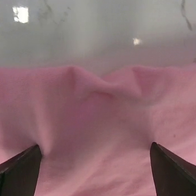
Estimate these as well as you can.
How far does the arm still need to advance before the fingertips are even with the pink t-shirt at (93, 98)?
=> Still 1.3 centimeters.
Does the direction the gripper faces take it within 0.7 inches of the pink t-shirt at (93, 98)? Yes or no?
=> No.
